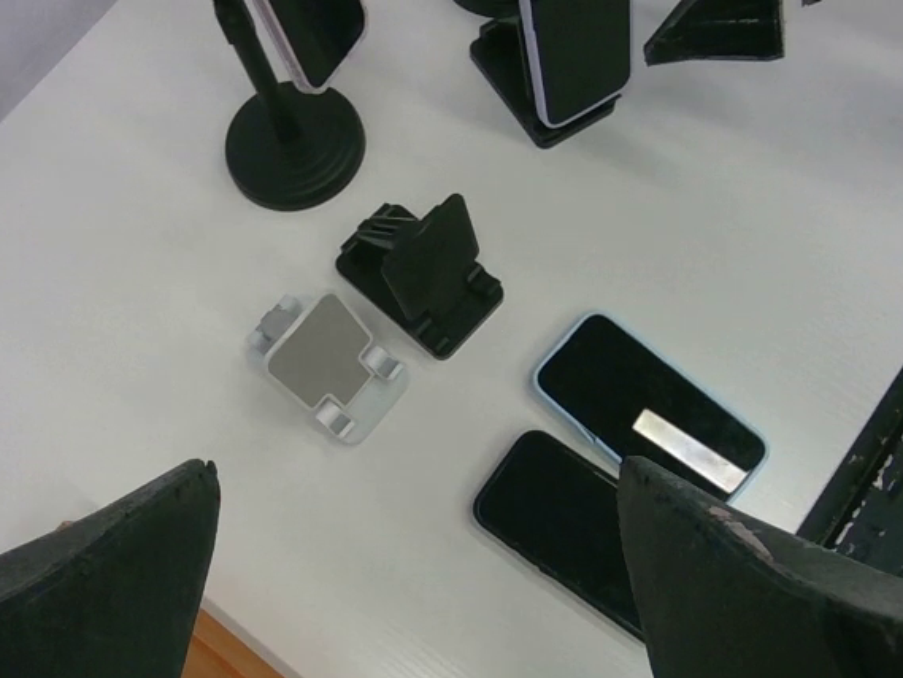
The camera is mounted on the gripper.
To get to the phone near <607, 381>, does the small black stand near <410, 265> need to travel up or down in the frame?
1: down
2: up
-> 1
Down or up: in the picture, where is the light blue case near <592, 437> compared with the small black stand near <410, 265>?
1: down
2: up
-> 1
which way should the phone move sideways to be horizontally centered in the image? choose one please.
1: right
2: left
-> 2
